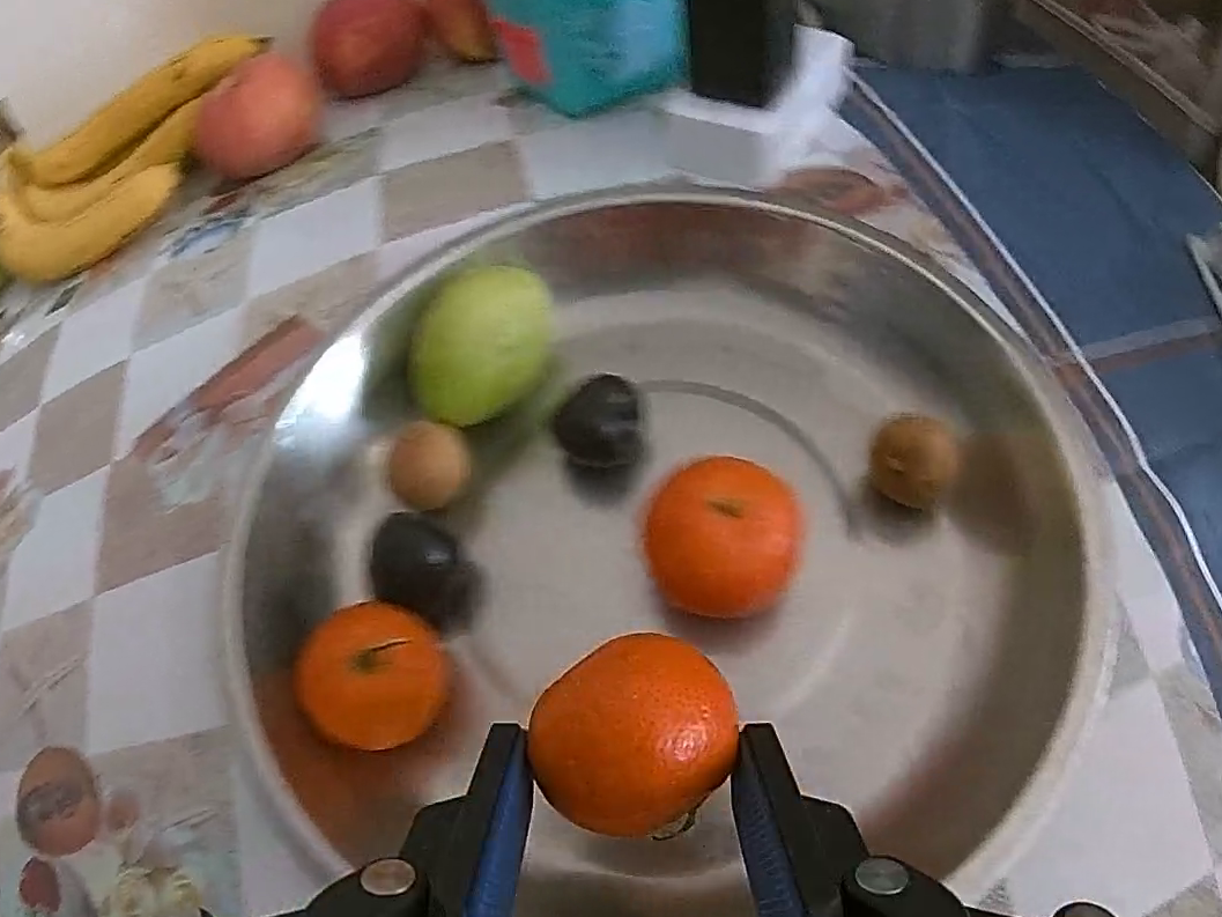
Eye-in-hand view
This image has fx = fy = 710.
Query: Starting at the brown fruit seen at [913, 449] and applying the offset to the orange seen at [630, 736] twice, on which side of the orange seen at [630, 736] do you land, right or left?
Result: Left
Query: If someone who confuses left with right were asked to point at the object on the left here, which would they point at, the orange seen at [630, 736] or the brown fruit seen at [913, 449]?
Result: The brown fruit
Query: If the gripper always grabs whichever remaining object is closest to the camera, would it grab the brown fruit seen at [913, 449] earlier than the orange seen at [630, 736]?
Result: No
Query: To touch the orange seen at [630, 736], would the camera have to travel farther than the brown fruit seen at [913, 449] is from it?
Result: No
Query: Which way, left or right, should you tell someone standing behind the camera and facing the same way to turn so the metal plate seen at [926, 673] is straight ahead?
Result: Right
